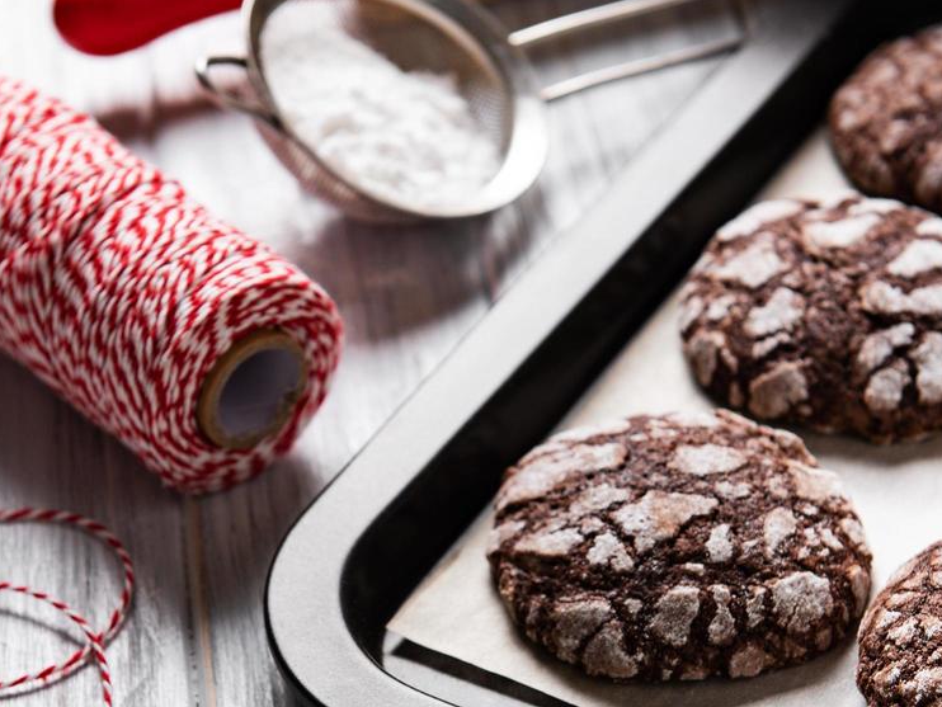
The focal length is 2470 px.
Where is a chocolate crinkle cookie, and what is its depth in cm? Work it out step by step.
Location: (677, 550)
Edges: (491, 536), (866, 560)
Size in pixels = √((866 - 491)² + (560 - 536)²) = 376 px
Real size ≈ 7.9 cm
Depth = focal length · real size / size in pixels = 2470 · 7.9 / 376 = 51.9 cm
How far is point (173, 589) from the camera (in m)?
0.550
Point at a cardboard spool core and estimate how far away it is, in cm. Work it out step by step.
Location: (252, 390)
Edges: (210, 442), (295, 336)
Size in pixels = √((295 - 210)² + (442 - 336)²) = 136 px
Real size ≈ 3.1 cm
Depth = focal length · real size / size in pixels = 2470 · 3.1 / 136 = 56.3 cm
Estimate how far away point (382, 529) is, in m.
0.525
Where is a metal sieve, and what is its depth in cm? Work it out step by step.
Location: (432, 48)
Edges: (199, 79), (736, 42)
Size in pixels = √((736 - 199)² + (79 - 42)²) = 538 px
Real size ≈ 13.7 cm
Depth = focal length · real size / size in pixels = 2470 · 13.7 / 538 = 62.9 cm
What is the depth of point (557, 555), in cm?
52.1
